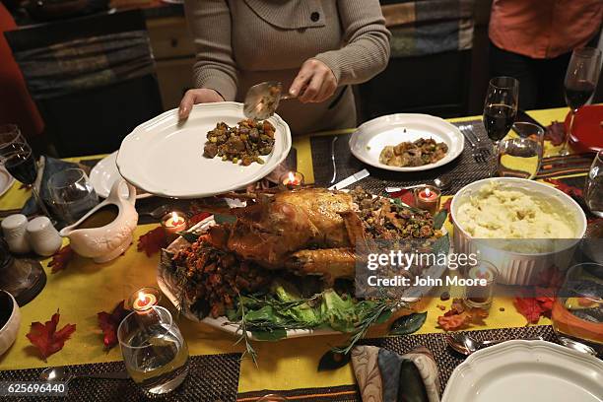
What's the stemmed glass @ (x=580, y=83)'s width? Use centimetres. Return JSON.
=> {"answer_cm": 6.5}
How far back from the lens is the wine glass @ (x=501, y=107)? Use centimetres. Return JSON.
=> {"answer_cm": 141.6}
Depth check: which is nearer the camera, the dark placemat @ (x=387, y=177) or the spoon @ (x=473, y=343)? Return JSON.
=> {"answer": "spoon"}
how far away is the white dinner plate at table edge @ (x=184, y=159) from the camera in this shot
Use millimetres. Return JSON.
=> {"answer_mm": 1275}
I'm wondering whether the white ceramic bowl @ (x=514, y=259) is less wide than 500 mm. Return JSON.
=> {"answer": true}
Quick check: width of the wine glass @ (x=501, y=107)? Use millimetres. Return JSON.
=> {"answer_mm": 65}
